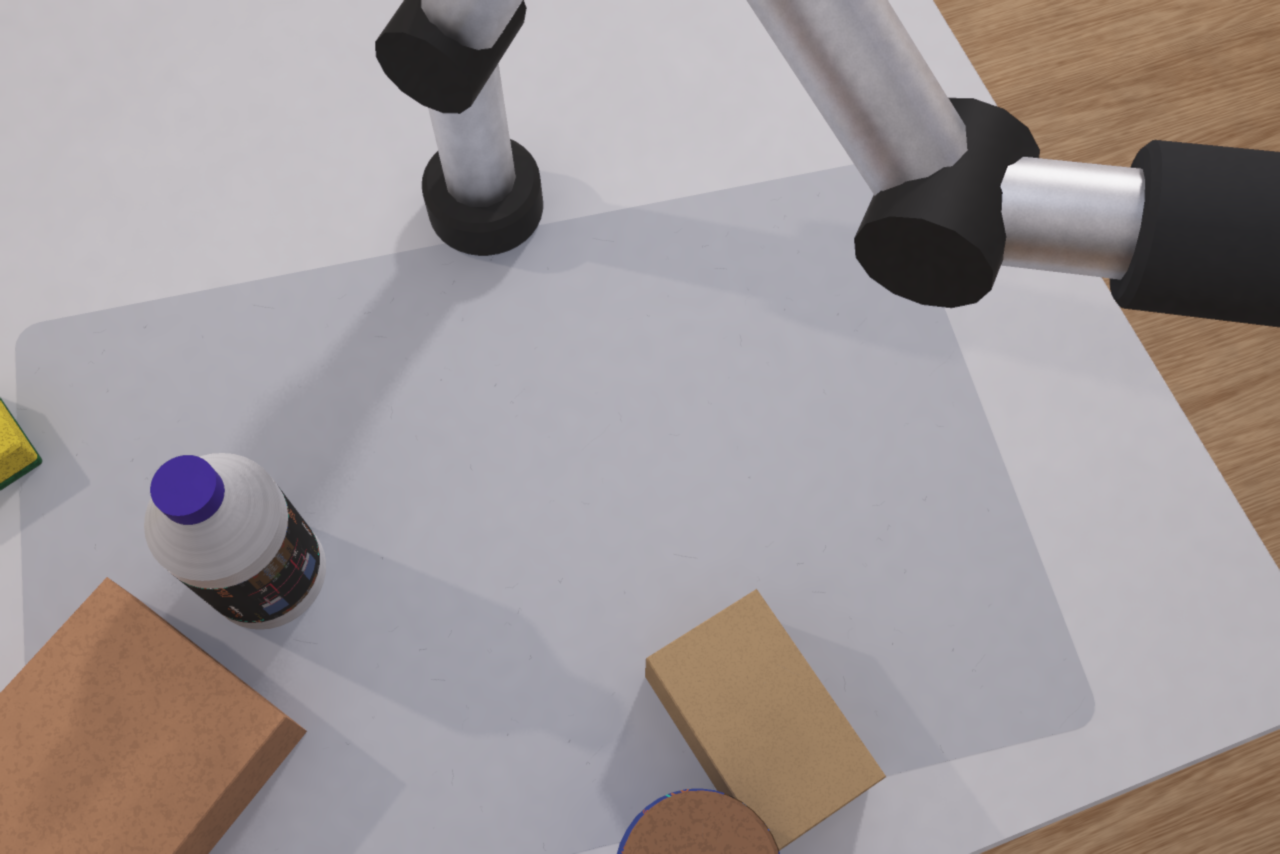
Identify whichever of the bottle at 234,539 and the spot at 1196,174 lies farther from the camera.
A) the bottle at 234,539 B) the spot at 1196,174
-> A) the bottle at 234,539
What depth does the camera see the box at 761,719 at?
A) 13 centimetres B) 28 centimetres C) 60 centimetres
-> C) 60 centimetres
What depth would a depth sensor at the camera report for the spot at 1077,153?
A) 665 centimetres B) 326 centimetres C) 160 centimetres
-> C) 160 centimetres
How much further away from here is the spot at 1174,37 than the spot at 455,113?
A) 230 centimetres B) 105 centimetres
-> B) 105 centimetres
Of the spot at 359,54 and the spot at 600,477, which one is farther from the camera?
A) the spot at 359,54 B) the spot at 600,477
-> A) the spot at 359,54
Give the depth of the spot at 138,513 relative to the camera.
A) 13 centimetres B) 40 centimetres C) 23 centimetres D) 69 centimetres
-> D) 69 centimetres
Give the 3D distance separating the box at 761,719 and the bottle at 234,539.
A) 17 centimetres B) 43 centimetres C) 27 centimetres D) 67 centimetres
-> C) 27 centimetres
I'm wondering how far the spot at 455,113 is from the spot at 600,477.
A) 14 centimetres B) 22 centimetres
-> B) 22 centimetres
